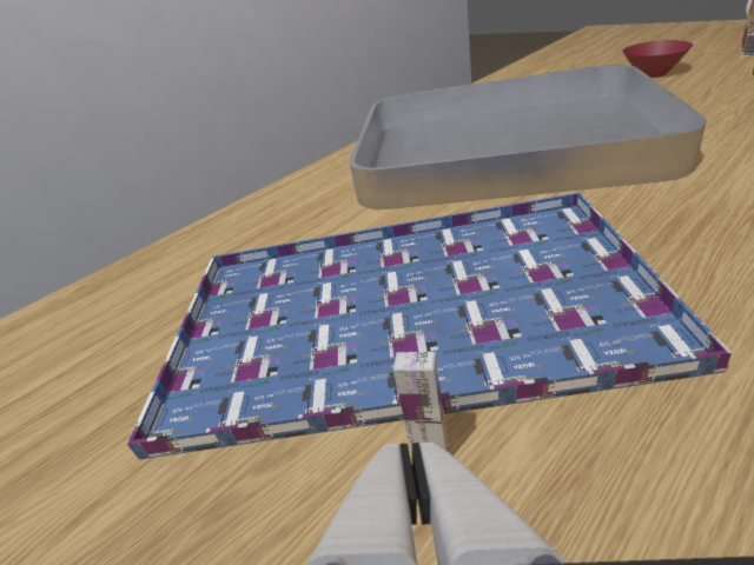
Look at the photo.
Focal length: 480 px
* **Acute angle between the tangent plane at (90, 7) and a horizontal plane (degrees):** 90
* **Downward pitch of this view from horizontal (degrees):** 35
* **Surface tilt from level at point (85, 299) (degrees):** 0
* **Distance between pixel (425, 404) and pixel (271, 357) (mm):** 139
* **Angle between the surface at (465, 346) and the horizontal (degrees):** 0
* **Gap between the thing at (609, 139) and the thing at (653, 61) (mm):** 70
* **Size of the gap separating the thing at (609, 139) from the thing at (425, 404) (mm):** 266
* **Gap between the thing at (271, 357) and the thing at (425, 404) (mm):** 16
